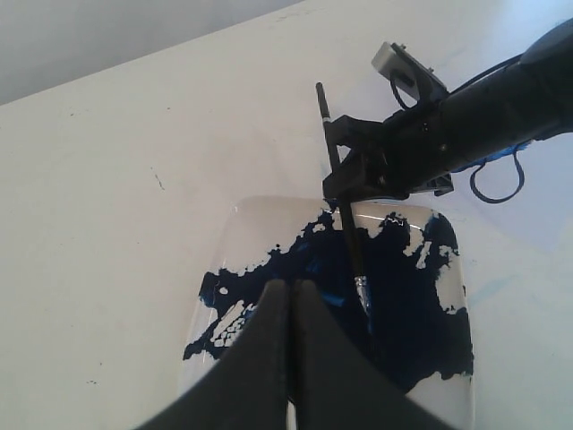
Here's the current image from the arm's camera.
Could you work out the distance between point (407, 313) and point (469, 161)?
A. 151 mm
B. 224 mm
A.
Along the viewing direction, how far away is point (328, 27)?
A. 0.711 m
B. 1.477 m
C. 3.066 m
A.
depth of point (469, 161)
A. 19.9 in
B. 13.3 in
B.
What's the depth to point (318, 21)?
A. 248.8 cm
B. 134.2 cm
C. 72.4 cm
C.
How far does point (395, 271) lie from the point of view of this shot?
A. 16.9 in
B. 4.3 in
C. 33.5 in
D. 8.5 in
A.
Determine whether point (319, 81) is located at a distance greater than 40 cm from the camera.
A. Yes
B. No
A.
